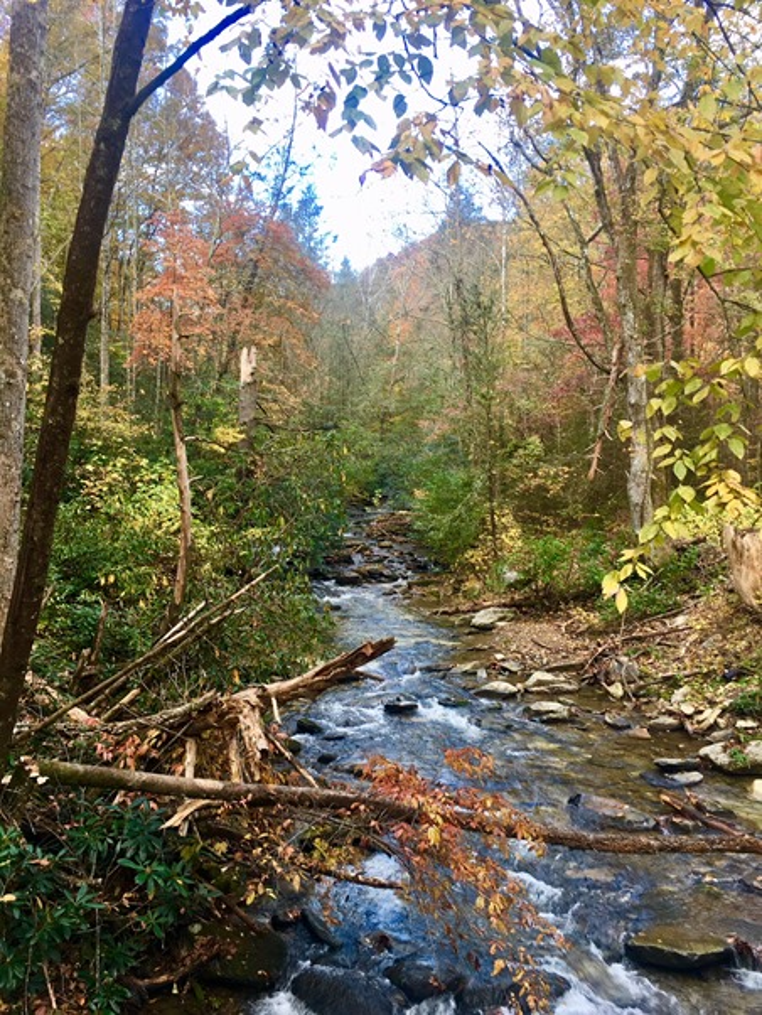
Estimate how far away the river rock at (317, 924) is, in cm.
419.1
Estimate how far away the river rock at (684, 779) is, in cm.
611.5
